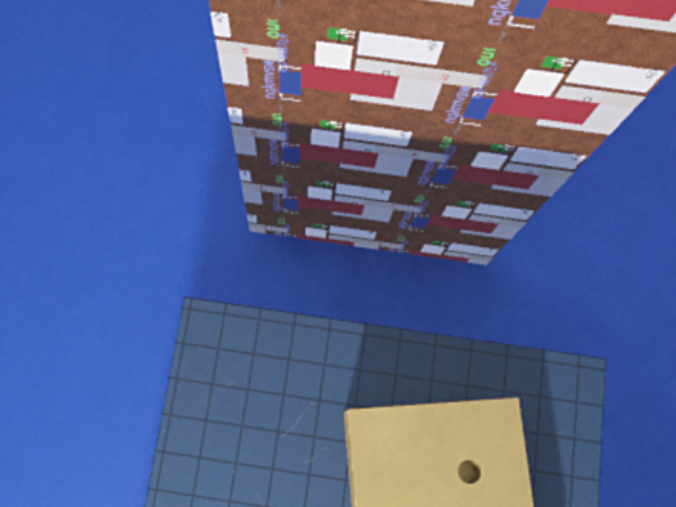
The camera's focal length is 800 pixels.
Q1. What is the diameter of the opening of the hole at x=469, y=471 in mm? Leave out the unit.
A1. 26

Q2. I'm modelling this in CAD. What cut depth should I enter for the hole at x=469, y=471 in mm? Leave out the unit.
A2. 38

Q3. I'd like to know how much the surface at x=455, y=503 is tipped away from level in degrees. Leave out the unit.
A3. 0

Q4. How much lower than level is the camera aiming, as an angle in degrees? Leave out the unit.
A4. 74

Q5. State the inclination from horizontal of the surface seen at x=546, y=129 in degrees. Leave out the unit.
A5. 90

